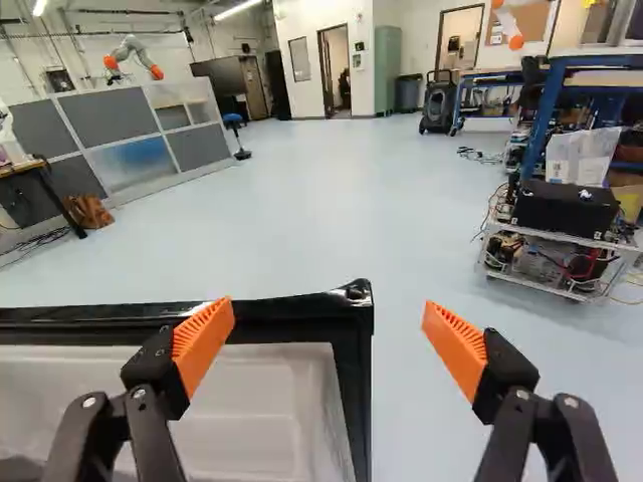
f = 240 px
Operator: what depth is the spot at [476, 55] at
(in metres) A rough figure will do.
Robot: 5.2 metres
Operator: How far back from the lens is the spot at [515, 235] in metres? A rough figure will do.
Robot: 1.2 metres
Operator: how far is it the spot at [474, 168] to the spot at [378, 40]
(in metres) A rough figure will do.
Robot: 4.8 metres
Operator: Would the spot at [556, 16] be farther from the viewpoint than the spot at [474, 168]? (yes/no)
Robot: Yes
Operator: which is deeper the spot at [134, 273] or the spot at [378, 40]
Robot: The spot at [378, 40]
